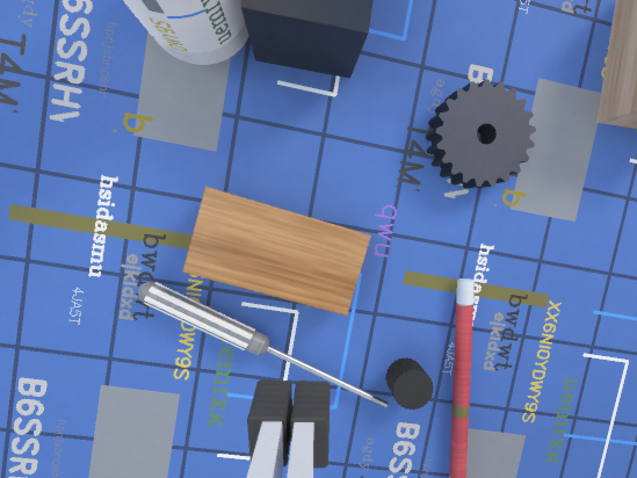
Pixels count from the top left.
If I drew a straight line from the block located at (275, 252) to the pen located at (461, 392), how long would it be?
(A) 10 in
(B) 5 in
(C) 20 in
(B)
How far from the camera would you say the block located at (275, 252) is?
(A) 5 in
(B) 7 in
(B)
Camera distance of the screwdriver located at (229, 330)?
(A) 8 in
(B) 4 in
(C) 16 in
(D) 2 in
(A)
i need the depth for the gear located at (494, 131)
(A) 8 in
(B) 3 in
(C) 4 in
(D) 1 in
(A)
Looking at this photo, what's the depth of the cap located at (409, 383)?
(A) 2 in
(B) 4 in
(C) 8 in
(C)
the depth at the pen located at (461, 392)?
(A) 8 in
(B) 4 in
(A)
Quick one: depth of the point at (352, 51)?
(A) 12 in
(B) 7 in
(B)
